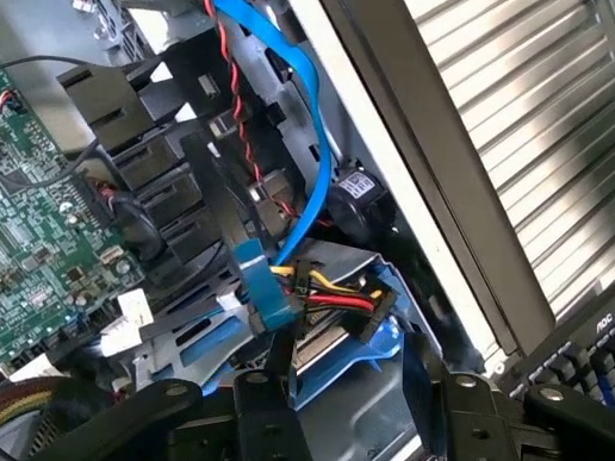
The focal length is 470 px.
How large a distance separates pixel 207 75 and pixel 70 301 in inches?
6.01

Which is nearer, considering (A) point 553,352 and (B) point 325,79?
(B) point 325,79

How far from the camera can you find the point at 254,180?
22.7 centimetres

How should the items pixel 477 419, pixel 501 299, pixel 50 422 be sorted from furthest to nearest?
pixel 50 422 > pixel 501 299 > pixel 477 419

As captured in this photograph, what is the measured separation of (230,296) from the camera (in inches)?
8.97

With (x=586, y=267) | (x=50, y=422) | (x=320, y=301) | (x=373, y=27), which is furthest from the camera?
(x=586, y=267)

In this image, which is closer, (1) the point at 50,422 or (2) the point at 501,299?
(2) the point at 501,299

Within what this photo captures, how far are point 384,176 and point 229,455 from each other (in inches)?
4.41

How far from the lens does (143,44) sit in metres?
0.224

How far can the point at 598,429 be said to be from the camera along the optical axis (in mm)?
88

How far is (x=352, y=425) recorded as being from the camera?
0.223m

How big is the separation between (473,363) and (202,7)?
18.8 cm

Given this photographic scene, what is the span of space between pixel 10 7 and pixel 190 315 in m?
0.208

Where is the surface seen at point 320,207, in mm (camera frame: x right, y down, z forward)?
(6, -11, 222)

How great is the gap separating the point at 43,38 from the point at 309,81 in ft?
0.648

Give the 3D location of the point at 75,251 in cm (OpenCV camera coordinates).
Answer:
(-13.7, 1.3, 27.9)

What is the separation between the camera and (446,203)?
7.34 inches

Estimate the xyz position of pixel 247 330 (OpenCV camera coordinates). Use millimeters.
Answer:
(-25, 41, 196)

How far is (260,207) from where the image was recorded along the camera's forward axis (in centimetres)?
22.9

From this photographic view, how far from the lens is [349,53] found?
16.9 centimetres

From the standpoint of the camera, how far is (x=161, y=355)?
0.738 ft

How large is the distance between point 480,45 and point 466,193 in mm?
271

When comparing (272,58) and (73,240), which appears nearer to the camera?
(272,58)
